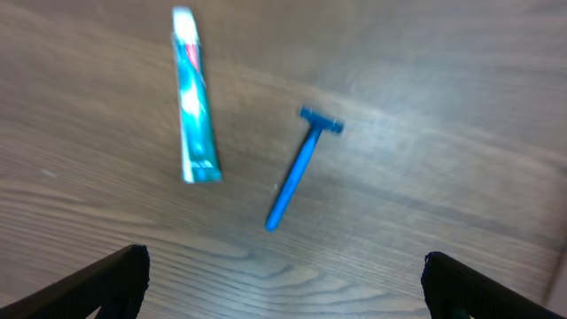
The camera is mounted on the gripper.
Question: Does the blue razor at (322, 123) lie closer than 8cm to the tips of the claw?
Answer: no

